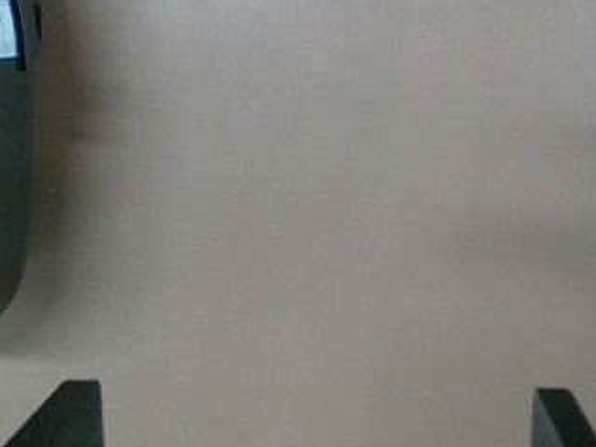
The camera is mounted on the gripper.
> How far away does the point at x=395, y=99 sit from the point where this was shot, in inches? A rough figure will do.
24 in
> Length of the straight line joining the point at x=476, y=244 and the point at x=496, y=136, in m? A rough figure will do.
0.10 m
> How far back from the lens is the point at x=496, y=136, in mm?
607 mm
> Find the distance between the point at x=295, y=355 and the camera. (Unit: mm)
688 mm
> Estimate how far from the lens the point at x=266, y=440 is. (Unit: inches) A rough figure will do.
28 in
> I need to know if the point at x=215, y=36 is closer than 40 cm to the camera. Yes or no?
No
